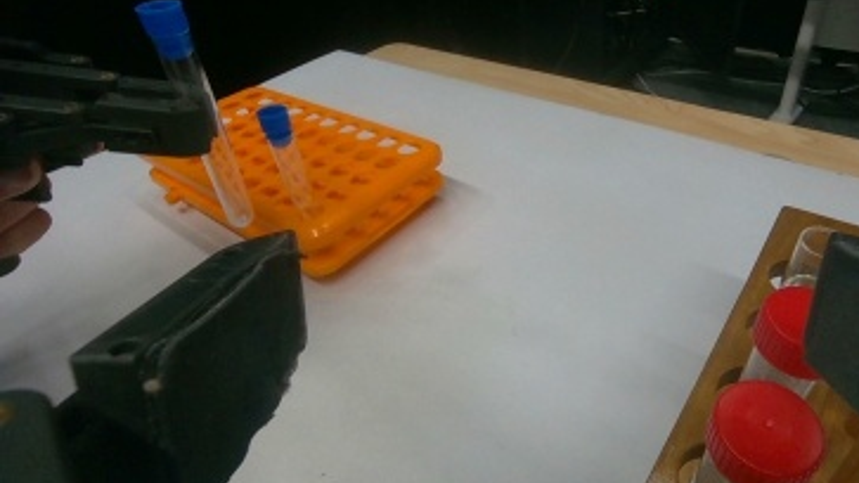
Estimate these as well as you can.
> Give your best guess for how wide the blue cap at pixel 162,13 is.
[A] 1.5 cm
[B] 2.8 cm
[A]
